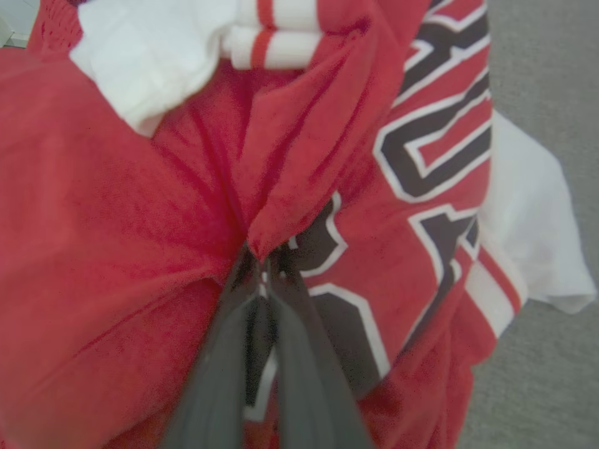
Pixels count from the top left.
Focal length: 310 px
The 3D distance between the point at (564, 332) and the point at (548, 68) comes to 131mm.
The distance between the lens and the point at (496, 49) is 169mm.
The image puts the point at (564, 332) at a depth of 115mm.
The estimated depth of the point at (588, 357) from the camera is 112mm.
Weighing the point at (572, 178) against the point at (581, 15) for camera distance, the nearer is the point at (572, 178).
